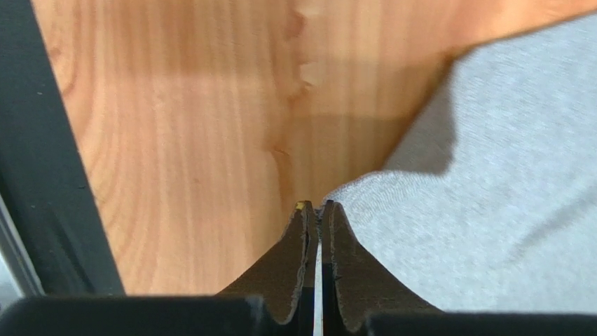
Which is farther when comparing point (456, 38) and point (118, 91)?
point (456, 38)

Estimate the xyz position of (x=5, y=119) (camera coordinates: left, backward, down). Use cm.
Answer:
(10.4, -16.5, -1.7)

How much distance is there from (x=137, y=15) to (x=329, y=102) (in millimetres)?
84

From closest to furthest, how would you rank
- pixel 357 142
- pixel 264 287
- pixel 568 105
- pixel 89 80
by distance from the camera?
pixel 264 287
pixel 89 80
pixel 357 142
pixel 568 105

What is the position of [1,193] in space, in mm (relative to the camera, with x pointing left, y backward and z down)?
(115, -181, 10)

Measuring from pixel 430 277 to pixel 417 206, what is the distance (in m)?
0.07

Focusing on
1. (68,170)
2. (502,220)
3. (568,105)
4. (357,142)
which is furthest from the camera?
(502,220)

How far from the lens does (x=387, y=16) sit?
184mm

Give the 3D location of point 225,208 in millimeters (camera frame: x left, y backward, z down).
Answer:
(33, -213, 19)

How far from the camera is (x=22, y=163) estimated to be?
177mm

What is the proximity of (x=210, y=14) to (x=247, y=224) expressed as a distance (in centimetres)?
10.1

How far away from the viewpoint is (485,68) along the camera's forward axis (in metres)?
0.21

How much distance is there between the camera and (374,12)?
0.18m

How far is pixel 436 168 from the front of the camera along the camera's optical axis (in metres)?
0.24

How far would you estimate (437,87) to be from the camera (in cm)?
21.2

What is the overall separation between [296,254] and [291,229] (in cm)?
1.8

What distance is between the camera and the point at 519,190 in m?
0.27

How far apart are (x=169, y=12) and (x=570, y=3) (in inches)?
7.27

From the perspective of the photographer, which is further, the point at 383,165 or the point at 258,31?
the point at 383,165

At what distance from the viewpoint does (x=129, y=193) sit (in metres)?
0.19

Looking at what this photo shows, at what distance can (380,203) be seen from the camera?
240 mm

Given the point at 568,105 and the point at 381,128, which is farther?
the point at 568,105
